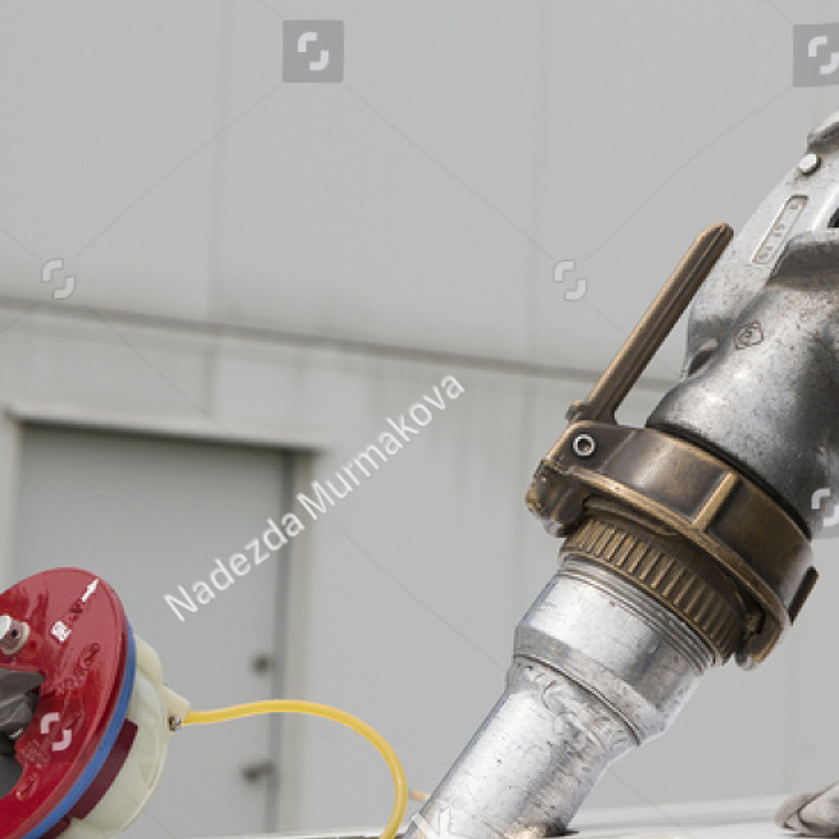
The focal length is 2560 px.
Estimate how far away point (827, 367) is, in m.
0.958
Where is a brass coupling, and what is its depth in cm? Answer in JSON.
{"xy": [673, 498], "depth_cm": 92.9}
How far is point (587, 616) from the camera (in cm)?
93.7
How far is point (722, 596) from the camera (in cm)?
94.3
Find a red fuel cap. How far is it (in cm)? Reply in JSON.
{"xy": [19, 722], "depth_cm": 91.9}
